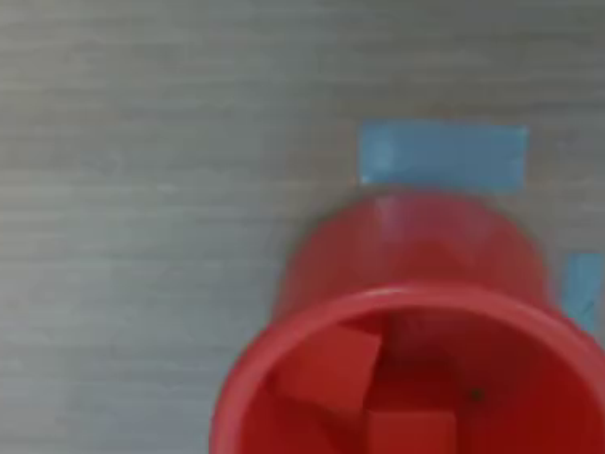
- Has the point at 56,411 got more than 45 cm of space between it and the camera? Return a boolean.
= false
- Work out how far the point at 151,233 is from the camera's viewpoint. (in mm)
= 280
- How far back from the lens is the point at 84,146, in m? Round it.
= 0.27
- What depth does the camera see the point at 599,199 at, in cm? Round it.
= 26
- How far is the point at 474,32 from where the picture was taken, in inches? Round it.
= 10
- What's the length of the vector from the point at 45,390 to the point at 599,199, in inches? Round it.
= 7
